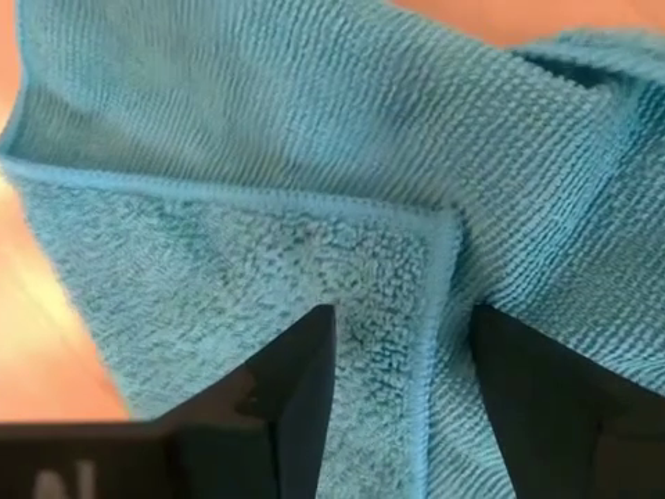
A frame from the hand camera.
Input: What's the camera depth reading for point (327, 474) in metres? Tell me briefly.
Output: Maybe 0.131 m.
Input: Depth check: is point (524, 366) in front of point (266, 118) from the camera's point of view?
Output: Yep
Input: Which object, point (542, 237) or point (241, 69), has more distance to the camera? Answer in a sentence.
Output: Point (241, 69) lies farther out.
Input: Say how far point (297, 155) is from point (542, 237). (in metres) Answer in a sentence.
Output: It comes to 0.061 m.
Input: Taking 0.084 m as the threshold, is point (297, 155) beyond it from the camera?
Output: Yep
